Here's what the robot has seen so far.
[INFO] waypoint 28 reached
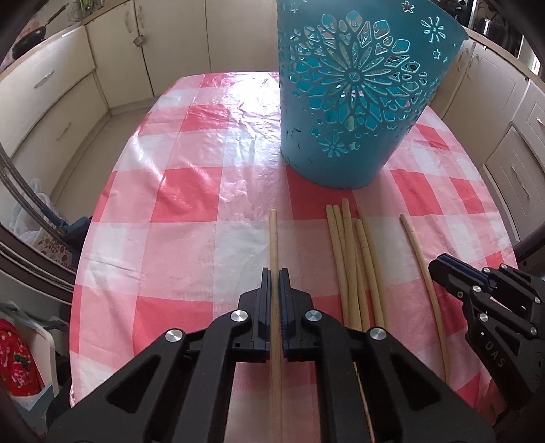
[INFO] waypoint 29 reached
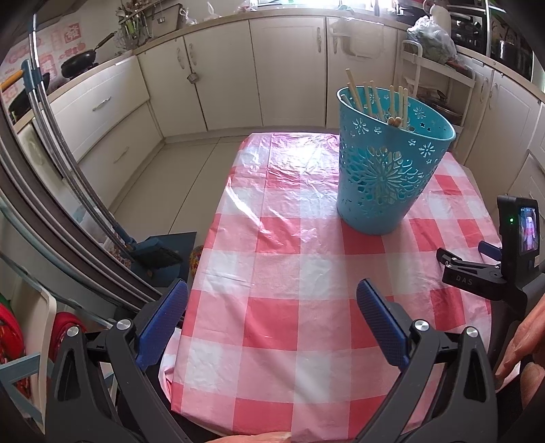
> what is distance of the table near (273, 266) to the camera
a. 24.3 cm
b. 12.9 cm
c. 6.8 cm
a.
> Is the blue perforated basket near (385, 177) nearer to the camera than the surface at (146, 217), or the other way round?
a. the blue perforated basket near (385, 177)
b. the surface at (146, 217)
a.
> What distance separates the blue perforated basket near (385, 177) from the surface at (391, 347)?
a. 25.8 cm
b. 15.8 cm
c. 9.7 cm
b.
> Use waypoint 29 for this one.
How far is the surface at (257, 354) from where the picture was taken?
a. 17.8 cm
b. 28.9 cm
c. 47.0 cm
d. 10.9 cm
a.
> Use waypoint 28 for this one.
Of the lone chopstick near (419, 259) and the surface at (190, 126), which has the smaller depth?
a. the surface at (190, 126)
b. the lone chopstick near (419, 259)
b.
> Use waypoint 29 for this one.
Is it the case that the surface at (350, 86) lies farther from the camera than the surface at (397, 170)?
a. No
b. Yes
b.
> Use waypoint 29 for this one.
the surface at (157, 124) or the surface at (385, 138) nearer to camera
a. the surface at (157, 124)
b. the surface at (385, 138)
b.
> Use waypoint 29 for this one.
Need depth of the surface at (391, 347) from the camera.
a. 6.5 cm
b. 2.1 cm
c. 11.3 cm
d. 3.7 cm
a.
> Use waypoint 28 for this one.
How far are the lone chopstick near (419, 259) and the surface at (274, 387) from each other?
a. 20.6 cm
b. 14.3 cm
b.
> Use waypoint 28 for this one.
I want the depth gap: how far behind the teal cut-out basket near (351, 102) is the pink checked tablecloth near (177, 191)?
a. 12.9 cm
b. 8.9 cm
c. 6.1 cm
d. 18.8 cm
c.
